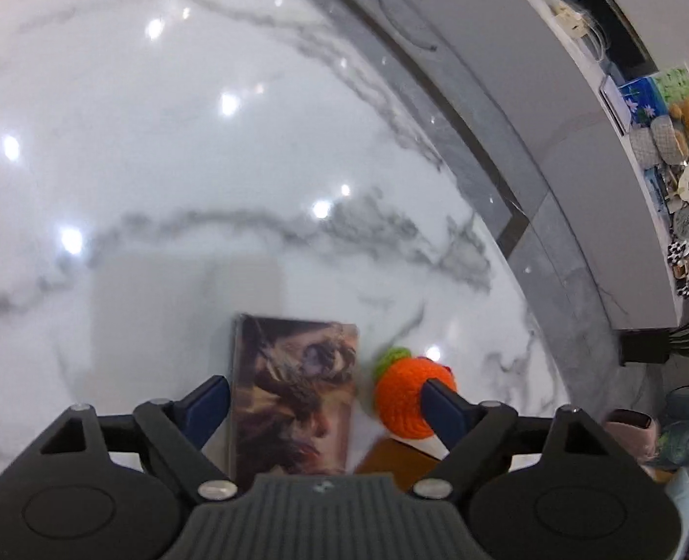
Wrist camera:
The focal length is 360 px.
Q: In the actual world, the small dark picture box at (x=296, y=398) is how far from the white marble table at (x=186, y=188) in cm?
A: About 10.9 cm
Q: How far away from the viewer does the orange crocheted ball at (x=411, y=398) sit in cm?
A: About 14.5 cm
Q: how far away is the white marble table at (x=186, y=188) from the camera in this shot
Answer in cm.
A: About 16.0 cm
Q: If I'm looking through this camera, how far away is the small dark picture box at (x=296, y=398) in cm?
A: About 14.2 cm
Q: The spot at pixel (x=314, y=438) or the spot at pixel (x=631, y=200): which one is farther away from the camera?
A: The spot at pixel (x=631, y=200)
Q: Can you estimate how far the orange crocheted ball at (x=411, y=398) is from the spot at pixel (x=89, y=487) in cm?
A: About 12.4 cm
